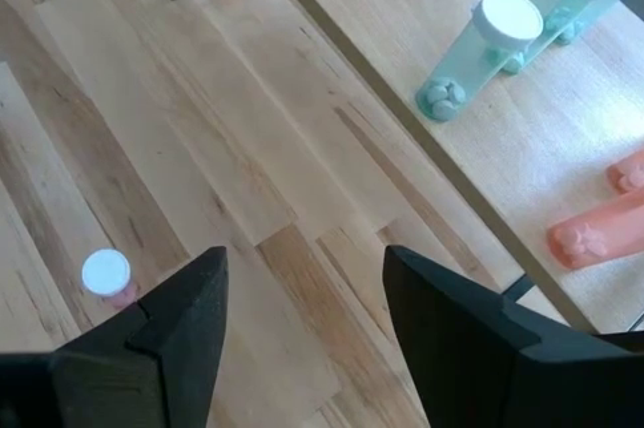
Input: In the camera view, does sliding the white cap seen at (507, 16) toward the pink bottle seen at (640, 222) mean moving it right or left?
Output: right
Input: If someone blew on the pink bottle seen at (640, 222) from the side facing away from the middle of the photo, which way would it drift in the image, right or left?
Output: left
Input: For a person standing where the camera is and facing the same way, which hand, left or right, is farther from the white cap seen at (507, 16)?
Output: left
